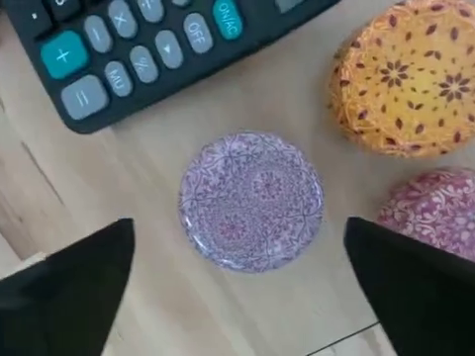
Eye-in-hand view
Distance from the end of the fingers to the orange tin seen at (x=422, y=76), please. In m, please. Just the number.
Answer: 0.090
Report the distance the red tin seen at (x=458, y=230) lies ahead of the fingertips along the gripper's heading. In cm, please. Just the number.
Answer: 1.6
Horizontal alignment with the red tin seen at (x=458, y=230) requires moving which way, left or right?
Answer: right
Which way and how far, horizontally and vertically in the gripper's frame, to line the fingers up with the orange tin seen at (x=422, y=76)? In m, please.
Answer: right: 0.069, then up: 0.049
